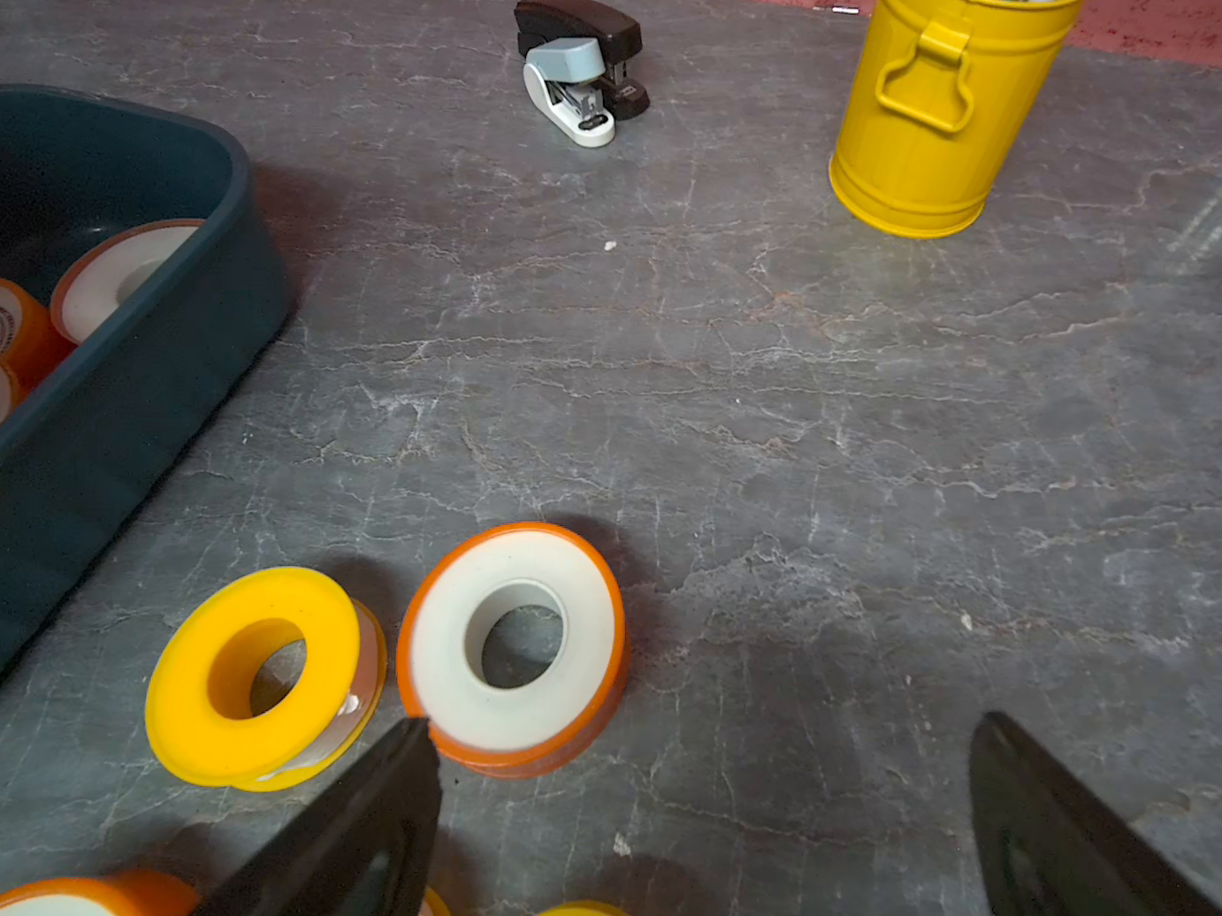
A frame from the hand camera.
Swiping on a touchscreen showing this image from the orange-sided plastic tape roll at (520, 731) straight over to the yellow roll at (213, 743), would the swipe go right or left?
Answer: Left
If a curtain were drawn across the photo starting from the left edge, would the yellow roll at (213, 743) be hidden before the centre is?
Answer: Yes
